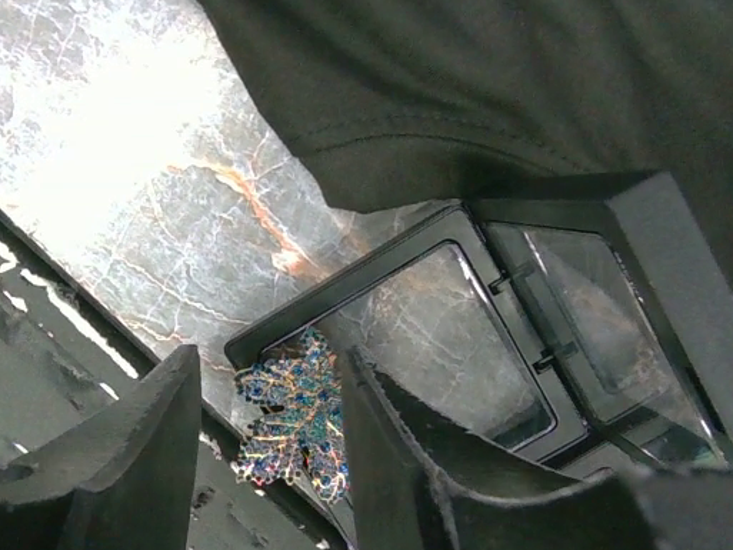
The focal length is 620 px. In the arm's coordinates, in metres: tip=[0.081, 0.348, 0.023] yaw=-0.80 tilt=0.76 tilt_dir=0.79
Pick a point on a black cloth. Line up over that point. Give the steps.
Black cloth: at (455, 65)
Where the gripper would land: (271, 348)
Gap right in the picture ~ 0.041 m
Gap up in the picture ~ 0.067 m
Picture right, in the arm's axes = (cos(yaw), sin(yaw)) = (cos(-0.80), sin(-0.80)) = (0.697, -0.717)
Picture up, in the arm's axes = (-sin(yaw), cos(yaw)) = (0.717, 0.697)
Move = gap right * picture right + gap up * picture up = 0.041 * (0.697, -0.717) + 0.067 * (0.717, 0.697) = (0.077, 0.017) m
New position = tip + move = (0.081, 0.348) + (0.077, 0.017) = (0.158, 0.365) m
Distance to move = sqrt(0.077**2 + 0.017**2) = 0.079 m
Already lined up (within 0.02 m)? 0.079 >= 0.02, so no
